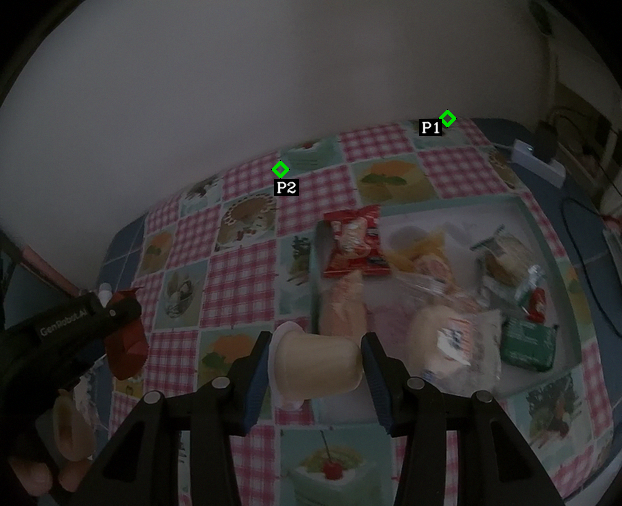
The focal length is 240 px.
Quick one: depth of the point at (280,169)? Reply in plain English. That's 40.9 centimeters.
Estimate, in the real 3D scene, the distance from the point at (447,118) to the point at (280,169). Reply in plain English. ~36.1 centimeters
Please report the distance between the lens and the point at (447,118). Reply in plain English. The depth is 35.8 centimeters.
